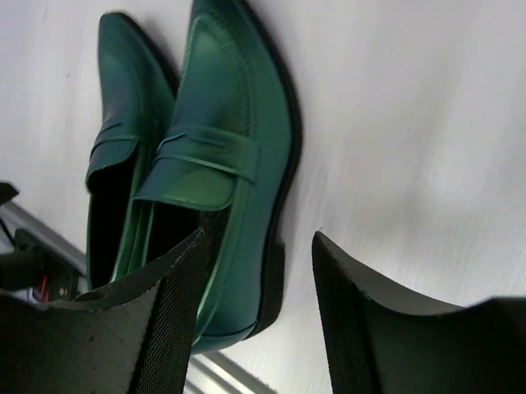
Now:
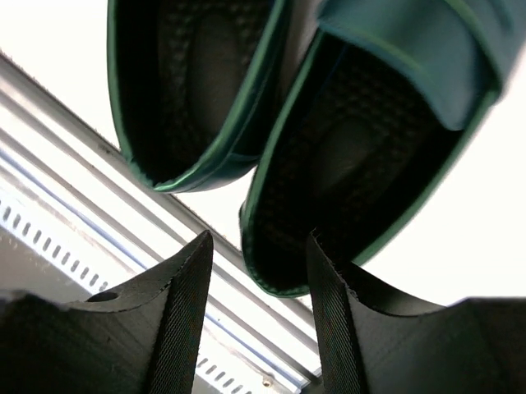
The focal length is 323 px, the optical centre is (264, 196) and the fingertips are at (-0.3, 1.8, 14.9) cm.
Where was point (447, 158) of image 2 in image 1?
[226, 226]
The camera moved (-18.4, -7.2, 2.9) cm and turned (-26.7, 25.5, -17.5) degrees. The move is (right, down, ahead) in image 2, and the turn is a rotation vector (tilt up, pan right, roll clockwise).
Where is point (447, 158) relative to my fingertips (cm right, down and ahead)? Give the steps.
Match in image 1: (226, 226)
Lens distortion: small
Without the rotation = (226, 226) rotated by (26.7, -25.5, 17.5) degrees = (66, 16)
Parallax in x = 66 - 447 = -381 px
Pixels from centre = 66 - 264 = -198 px
Depth = (focal length · move right - pixels from centre · move ahead) / parallax = (323 · (-18.4) - (-198) · 2.9) / (-381) = (-5943.2 - (-574.2)) / (-381) = -5369 / (-381) = 14.1 cm
Right of the camera = (x - centre x) · depth / focal length = (447 - 264) · 14.1 / 323 = 8.0 cm
Down from the camera = (y - centre y) · depth / focal length = (158 - 196) · 14.1 / 323 = -1.7 cm
From the fingertips = (right, down, depth) - fingertips = (8.0, -1.7, 14.1) - (-0.3, 1.8, 14.9) = (8.3, -3.5, -0.8) cm
If I closed now, would that point be between the fingertips? no
